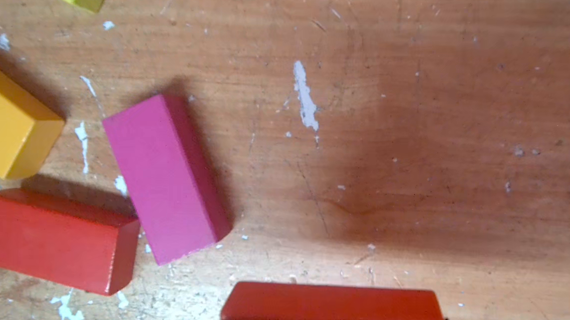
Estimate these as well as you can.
Q1. The length of the magenta block at (151, 132) is what? (in mm) Return JSON.
A1. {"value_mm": 59}

Q2. What's the length of the vector from the magenta block at (151, 132) to the small red block at (54, 239)? (in mm) Return JSON.
A2. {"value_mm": 60}

